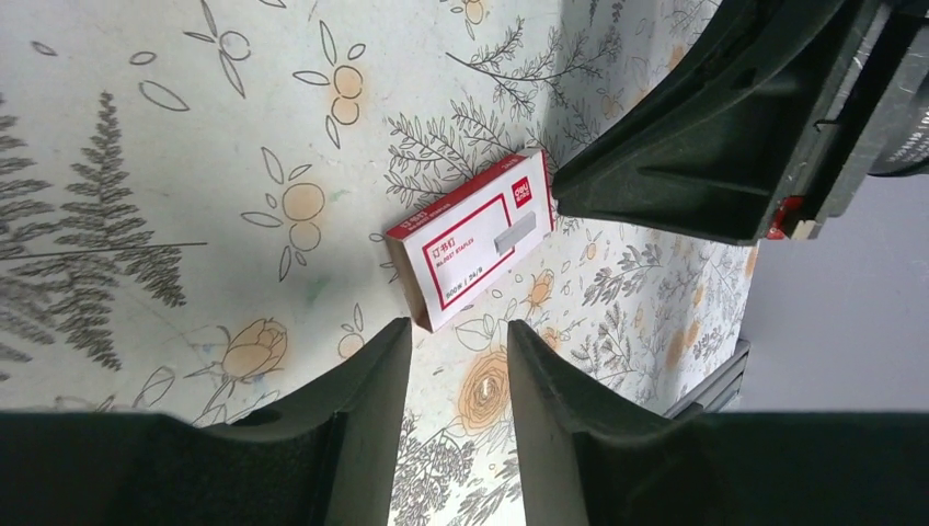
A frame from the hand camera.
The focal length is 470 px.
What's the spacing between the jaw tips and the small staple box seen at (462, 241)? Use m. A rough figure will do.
0.03
